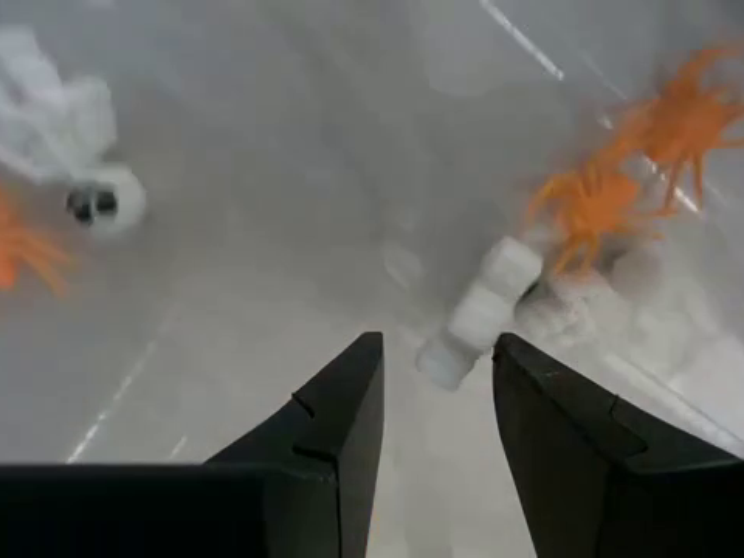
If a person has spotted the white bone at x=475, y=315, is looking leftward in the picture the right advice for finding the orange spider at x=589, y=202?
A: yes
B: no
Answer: B
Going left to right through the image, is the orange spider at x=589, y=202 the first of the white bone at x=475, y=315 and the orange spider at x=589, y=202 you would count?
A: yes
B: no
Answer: B
